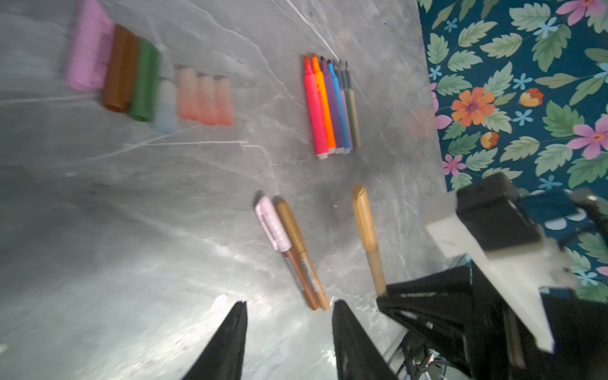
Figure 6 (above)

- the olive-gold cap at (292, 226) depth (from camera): 229 millimeters
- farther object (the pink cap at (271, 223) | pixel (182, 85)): The pink cap at (271, 223)
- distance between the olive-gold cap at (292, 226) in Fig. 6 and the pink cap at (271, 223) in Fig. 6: 24 millimeters
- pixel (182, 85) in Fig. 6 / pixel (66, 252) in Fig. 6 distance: 134 millimeters
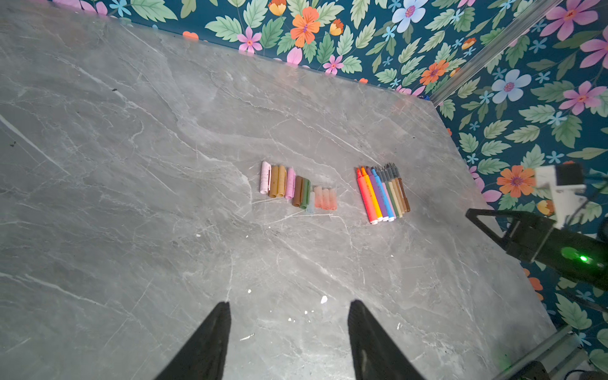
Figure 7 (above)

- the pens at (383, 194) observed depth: 470 millimeters
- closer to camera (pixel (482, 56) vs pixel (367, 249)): Pixel (367, 249)
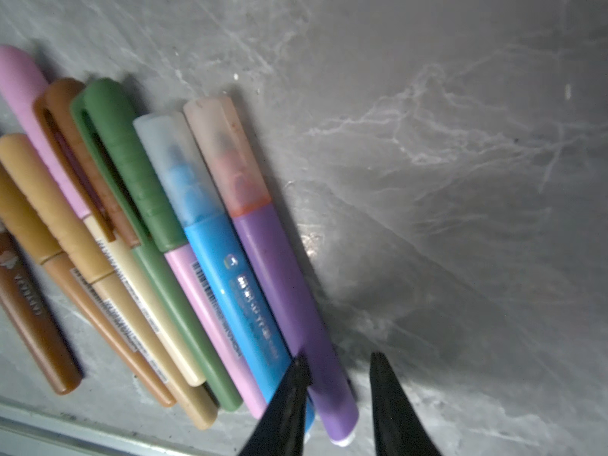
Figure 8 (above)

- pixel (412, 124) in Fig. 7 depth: 676 millimeters
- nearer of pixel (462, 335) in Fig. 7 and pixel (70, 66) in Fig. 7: Pixel (70, 66) in Fig. 7
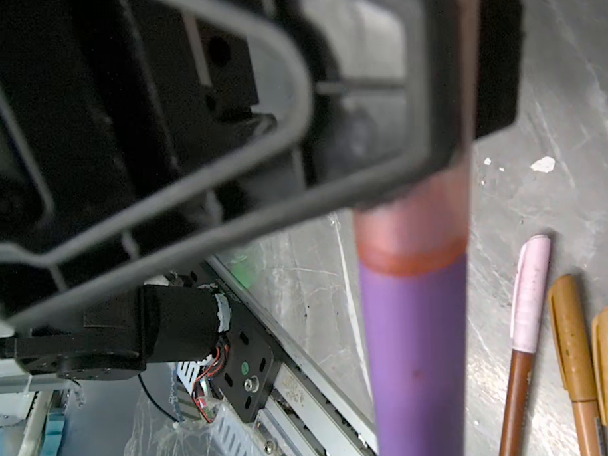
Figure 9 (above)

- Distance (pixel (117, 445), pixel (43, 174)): 608 millimeters
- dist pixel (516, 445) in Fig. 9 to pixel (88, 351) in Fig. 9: 296 millimeters
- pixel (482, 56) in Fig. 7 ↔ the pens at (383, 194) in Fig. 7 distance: 626 millimeters
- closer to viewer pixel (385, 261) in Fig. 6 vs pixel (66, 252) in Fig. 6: Pixel (66, 252) in Fig. 6
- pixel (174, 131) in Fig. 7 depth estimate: 358 millimeters
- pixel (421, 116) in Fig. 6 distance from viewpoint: 509 millimeters
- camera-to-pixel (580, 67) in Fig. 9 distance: 220 millimeters
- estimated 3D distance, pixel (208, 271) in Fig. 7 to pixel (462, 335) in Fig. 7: 490 millimeters
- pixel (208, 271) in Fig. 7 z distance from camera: 294 millimeters
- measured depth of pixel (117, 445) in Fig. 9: 594 millimeters
